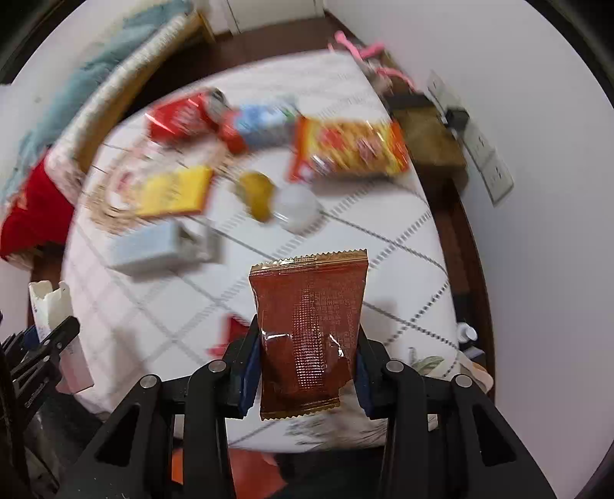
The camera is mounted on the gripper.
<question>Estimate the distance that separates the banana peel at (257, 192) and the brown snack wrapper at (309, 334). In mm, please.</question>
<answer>145 mm</answer>
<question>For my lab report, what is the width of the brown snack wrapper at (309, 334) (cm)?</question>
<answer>4 cm</answer>
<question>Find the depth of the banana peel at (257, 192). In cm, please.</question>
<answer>20 cm</answer>
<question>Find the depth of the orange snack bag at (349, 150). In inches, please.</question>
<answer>8 in</answer>
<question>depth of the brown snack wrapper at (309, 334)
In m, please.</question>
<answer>0.09 m</answer>
